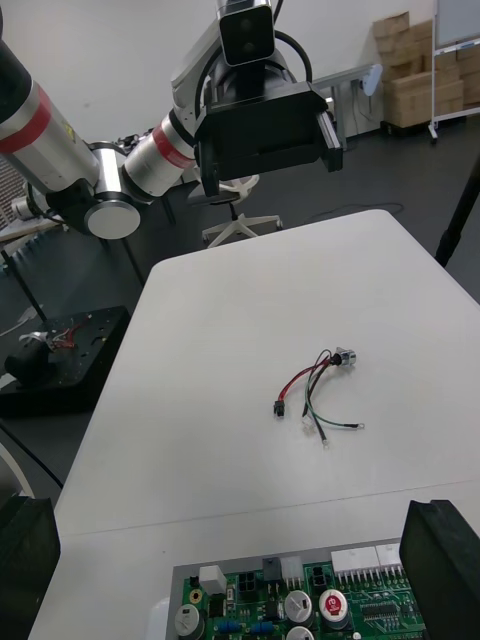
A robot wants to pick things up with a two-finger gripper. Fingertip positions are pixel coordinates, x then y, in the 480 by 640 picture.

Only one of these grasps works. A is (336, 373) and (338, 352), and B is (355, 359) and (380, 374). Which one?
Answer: A

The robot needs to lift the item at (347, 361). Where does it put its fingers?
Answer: [[326, 355], [345, 376]]

